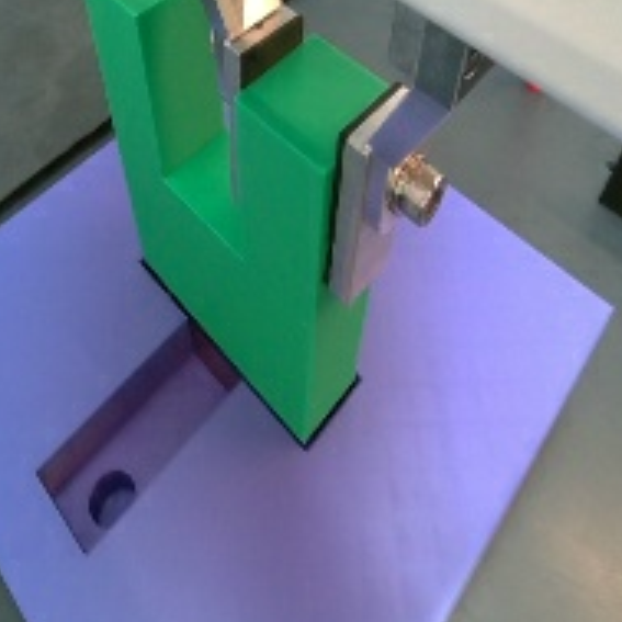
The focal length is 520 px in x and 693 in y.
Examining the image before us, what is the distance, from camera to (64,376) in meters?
0.202

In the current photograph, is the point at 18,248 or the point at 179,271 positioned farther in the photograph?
the point at 18,248

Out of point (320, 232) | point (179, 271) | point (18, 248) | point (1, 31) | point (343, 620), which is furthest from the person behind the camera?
point (1, 31)

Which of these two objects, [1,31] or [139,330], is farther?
[1,31]

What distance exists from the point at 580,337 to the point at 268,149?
16.1 cm

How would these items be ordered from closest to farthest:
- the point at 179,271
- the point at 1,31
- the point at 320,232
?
the point at 320,232, the point at 179,271, the point at 1,31

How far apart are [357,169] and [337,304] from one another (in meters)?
0.050

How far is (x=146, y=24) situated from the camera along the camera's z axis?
150 mm

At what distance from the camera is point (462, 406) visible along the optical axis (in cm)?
20.6

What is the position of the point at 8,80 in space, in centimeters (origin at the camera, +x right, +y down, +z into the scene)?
(-19.1, -10.9, 31.2)

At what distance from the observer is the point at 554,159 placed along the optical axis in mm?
362

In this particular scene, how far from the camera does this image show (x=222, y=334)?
0.204m

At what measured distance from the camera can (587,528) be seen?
0.241 meters

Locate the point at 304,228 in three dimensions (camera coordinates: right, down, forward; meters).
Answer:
(-0.002, -0.016, 0.133)

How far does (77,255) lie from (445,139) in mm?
252

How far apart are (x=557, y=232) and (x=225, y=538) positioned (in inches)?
10.06

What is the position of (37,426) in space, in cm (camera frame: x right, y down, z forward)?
(-10.6, 3.4, 19.1)

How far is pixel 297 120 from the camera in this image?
12.5cm

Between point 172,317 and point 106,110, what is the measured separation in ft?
0.618

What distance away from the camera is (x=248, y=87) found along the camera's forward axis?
0.131 metres

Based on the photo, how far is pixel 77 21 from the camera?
336 mm

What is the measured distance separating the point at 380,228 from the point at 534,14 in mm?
58

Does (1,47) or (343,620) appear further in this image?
(1,47)
